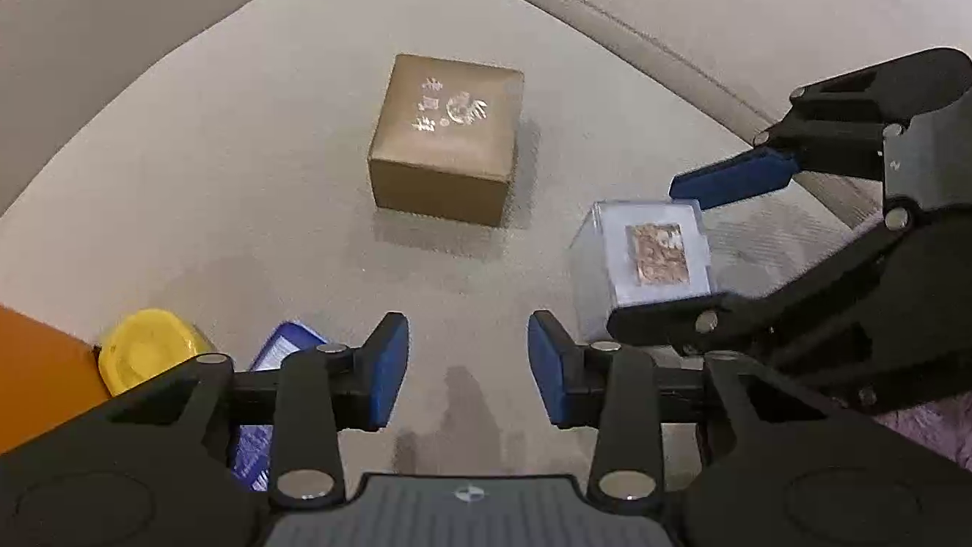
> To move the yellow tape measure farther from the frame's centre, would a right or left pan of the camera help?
Right
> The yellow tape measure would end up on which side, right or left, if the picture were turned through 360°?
Left
